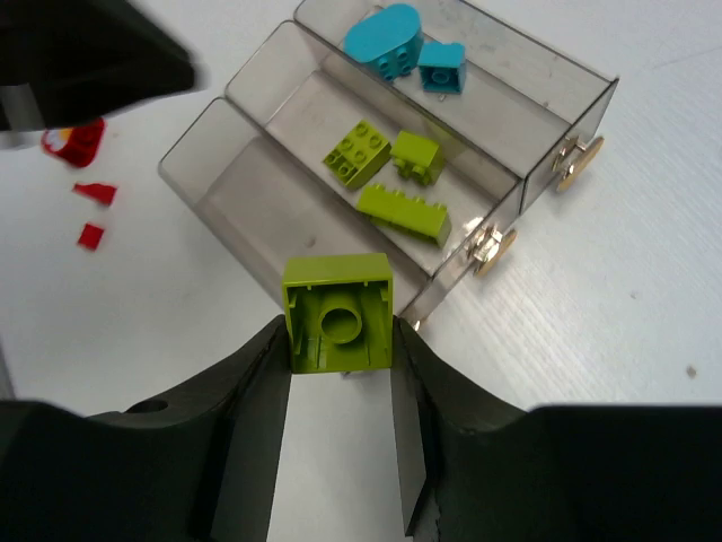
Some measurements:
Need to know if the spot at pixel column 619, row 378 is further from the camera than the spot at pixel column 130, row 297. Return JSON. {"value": false}
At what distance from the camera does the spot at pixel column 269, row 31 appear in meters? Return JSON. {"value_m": 0.417}
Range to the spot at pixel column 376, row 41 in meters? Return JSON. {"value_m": 0.340}
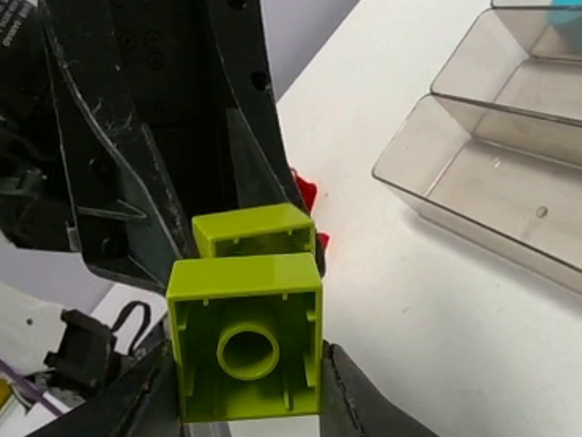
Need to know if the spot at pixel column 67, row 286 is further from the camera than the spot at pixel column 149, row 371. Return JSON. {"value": true}
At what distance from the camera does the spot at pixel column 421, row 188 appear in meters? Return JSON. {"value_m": 0.523}
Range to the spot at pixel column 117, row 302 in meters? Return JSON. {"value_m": 0.906}
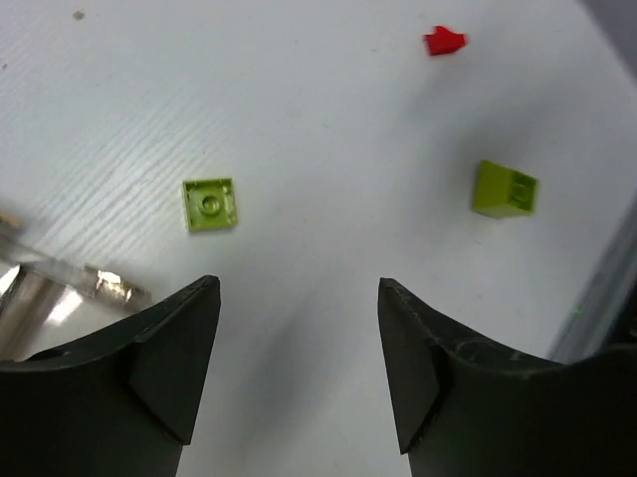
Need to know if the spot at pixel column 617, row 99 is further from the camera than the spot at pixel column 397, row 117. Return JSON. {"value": true}
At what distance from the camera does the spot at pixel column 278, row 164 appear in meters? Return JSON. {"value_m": 0.294}
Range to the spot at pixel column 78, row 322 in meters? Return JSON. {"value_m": 0.245}
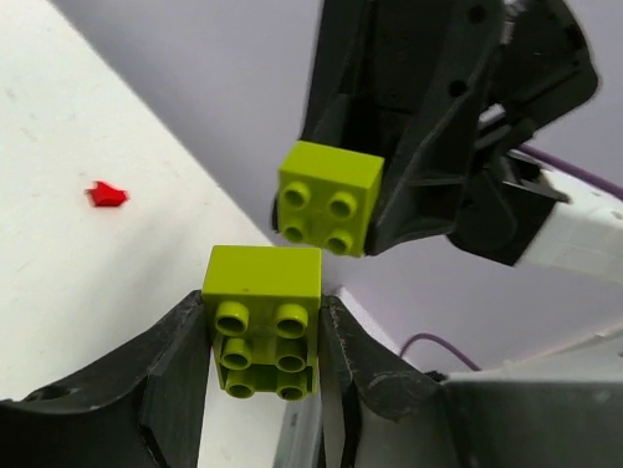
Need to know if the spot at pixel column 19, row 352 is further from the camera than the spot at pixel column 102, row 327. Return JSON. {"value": false}
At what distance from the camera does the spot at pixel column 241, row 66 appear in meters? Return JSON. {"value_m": 0.619}
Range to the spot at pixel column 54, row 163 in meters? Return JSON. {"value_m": 0.428}
